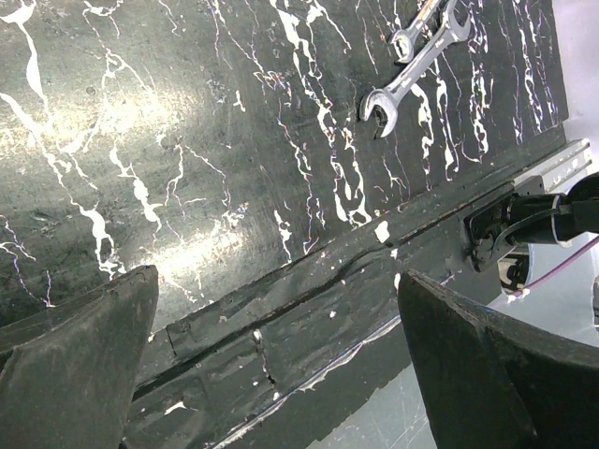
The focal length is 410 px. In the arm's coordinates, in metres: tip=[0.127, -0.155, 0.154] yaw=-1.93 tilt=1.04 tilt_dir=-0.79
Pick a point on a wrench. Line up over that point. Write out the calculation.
Wrench: pixel (385, 97)
Going straight down, the gripper lands at: (150, 259)
Offset right in the image ≈ 0.217 m
Offset up in the image ≈ 0.149 m
Image right, in the arm's axes = (cos(yaw), sin(yaw)) = (cos(-1.93), sin(-1.93)) = (-0.352, -0.936)
Image up, in the arm's axes = (-sin(yaw), cos(yaw)) = (0.936, -0.352)
Move = offset right × image right + offset up × image up = 0.217 × (-0.352, -0.936) + 0.149 × (0.936, -0.352) = (0.063, -0.256) m
Target = tip + move = (0.127, -0.155) + (0.063, -0.256) = (0.190, -0.411) m
Distance to move = √(0.063² + (-0.256)²) = 0.264 m
Already lined up (within 0.02 m)? 0.264 ≥ 0.02, so no
